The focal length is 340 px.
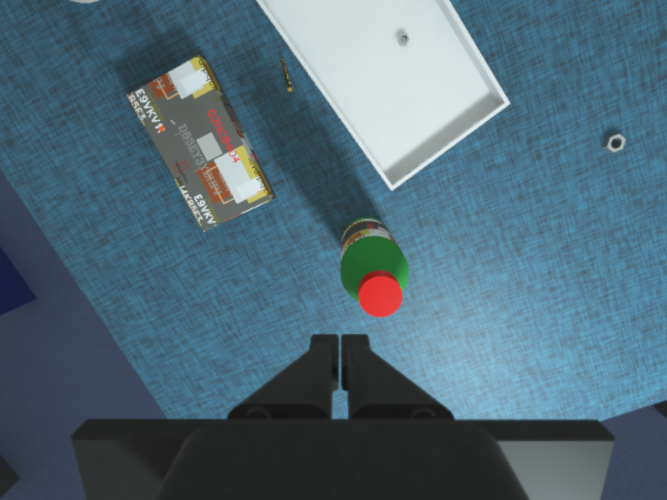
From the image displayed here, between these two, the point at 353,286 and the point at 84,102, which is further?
the point at 84,102

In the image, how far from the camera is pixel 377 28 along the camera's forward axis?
335mm

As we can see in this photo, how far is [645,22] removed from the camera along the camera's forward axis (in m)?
0.33

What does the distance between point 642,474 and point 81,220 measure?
2252 millimetres

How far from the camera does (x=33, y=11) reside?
1.129 ft

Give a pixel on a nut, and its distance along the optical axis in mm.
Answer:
(404, 35), 333 mm

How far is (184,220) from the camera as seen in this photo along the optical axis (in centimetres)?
39.4

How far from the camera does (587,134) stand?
14.03 inches

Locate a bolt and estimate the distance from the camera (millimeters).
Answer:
(286,75), 347 millimeters

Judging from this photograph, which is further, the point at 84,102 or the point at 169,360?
the point at 169,360

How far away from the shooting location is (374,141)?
362 millimetres

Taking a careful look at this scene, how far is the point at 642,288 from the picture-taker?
39.7 cm

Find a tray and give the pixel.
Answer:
[372,66]

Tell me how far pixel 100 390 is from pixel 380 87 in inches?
68.44

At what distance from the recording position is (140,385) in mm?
1482

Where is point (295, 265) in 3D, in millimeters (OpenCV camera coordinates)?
(-44, 18, 404)

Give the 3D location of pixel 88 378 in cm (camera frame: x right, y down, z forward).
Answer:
(-104.9, 55.0, 148.2)

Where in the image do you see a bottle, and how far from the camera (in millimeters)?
(373, 262), 255 millimeters

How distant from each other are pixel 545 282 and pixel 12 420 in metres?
2.17

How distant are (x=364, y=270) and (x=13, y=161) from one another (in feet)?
1.36

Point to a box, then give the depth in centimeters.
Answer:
[202, 142], 34.0 centimeters

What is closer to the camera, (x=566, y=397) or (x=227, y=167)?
(x=227, y=167)
